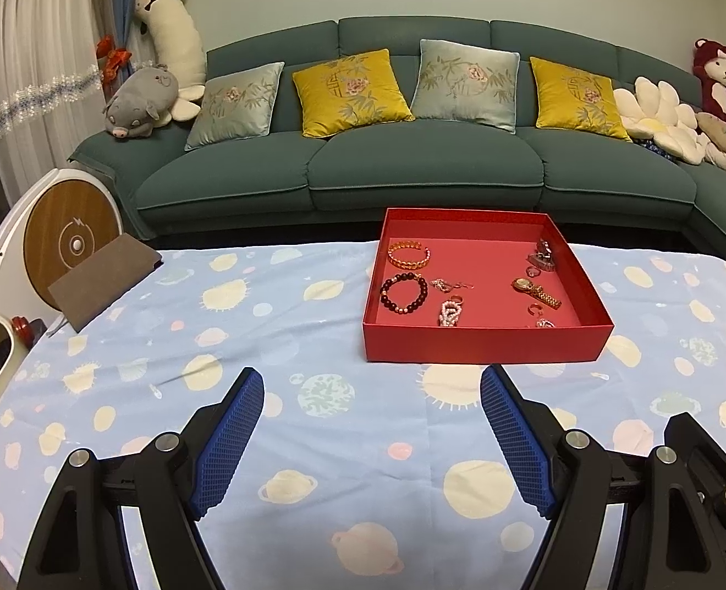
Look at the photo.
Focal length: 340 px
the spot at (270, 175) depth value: 0.968 m
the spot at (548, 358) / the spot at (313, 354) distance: 0.231 m
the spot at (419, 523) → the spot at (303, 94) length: 1.406 m
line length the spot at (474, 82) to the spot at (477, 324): 1.134 m
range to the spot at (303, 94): 1.187 m
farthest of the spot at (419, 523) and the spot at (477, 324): the spot at (477, 324)
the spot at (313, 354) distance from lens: 0.339 m
